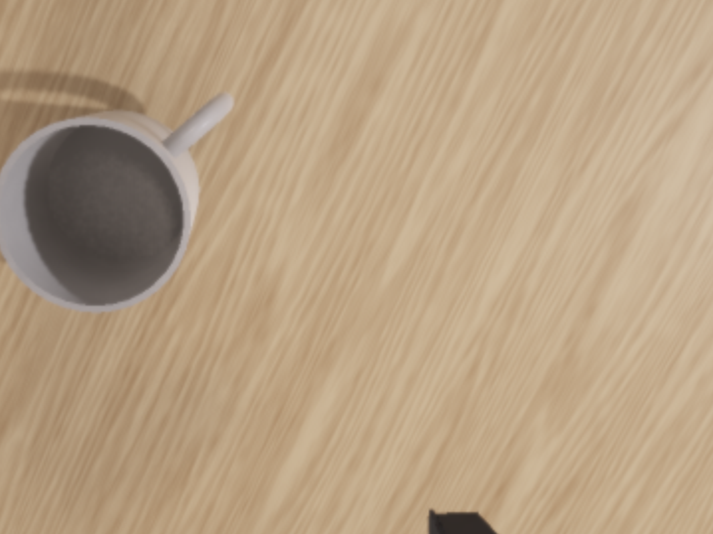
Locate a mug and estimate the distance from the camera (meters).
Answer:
(102, 205), 0.460 meters

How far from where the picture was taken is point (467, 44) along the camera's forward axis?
0.474 meters

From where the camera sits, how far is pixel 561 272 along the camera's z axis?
0.509 meters

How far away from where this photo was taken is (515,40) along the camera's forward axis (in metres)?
0.478

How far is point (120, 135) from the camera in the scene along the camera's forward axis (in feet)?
1.488

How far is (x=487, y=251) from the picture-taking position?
0.500m

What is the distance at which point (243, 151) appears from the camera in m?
0.469

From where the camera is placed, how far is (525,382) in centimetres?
52.1

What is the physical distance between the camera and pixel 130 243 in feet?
1.529
